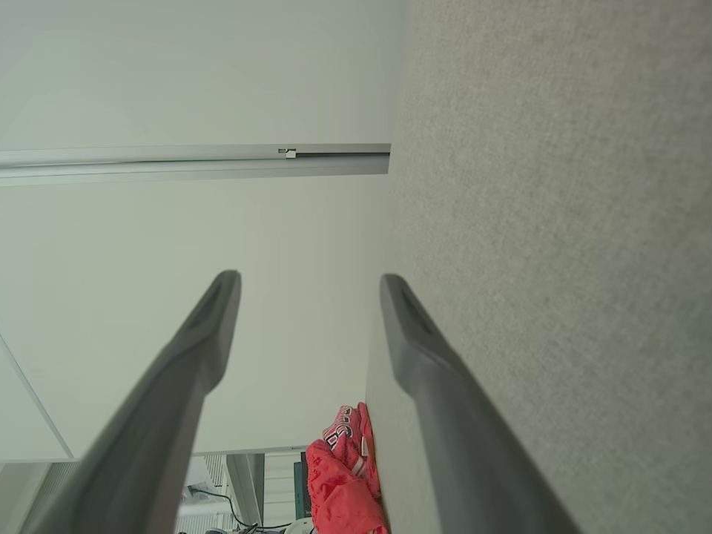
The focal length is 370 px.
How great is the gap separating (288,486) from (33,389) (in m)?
1.881

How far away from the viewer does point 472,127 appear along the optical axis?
0.226 meters

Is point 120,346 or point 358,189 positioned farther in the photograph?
point 120,346

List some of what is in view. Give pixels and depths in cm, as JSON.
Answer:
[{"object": "garment", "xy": [344, 482], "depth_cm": 53.6}]

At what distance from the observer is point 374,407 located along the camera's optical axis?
21.92 inches

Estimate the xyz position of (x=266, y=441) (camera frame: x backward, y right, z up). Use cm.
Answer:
(-124.1, -31.2, -60.9)

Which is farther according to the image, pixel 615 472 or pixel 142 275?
pixel 142 275

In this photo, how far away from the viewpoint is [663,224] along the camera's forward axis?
0.417 feet

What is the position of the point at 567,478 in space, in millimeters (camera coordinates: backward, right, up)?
(-177, 98, -98)

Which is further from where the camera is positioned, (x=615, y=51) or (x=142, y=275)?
(x=142, y=275)

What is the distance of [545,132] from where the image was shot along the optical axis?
16.9 cm

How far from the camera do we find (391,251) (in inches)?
16.35

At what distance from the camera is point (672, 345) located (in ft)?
0.421

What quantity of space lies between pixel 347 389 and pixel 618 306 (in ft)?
3.516

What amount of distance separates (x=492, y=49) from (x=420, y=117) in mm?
112

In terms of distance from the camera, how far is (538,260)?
181mm

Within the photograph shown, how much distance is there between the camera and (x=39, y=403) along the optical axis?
97.8 centimetres

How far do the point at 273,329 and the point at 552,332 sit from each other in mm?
853
